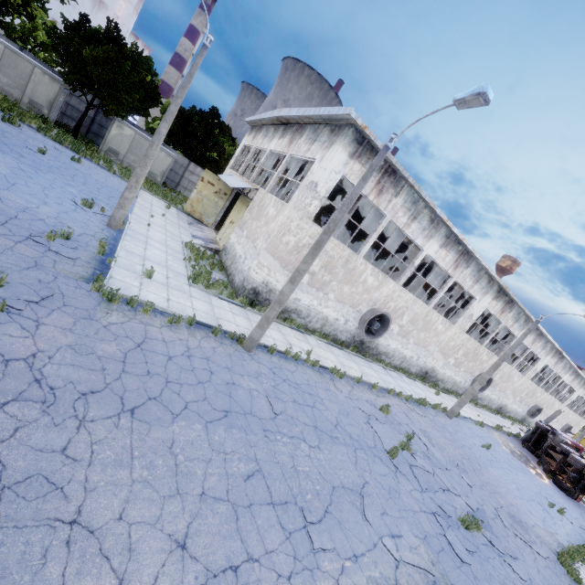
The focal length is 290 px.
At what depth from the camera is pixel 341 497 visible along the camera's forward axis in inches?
293

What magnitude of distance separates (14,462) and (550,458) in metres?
35.9

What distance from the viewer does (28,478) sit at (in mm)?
4102

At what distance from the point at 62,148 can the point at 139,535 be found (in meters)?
24.5

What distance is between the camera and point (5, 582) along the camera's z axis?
3.23 m

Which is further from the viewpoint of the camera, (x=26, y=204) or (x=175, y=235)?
(x=175, y=235)

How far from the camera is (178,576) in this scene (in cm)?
417

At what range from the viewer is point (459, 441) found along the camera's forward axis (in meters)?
17.2

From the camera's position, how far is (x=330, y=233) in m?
10.0

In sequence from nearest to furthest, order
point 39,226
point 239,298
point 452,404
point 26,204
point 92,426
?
point 92,426
point 39,226
point 26,204
point 239,298
point 452,404

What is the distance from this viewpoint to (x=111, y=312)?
827cm

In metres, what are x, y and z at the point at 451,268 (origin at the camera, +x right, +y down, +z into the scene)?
(10.83, -1.65, 19.97)

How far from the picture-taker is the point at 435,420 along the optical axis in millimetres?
17812

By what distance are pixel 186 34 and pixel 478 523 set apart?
341 feet

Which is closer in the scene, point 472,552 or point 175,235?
point 472,552

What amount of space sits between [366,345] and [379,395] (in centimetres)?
514

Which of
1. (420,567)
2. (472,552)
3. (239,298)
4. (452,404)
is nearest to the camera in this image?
(420,567)

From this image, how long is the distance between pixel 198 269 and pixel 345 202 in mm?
9035

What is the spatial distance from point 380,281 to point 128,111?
24613 millimetres

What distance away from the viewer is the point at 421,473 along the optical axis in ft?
36.3

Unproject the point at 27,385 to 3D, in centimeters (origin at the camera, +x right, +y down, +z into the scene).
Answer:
(-468, 164, 518)

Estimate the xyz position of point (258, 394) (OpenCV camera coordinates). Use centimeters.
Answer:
(-107, 317, 911)

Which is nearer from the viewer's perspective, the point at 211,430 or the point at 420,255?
the point at 211,430
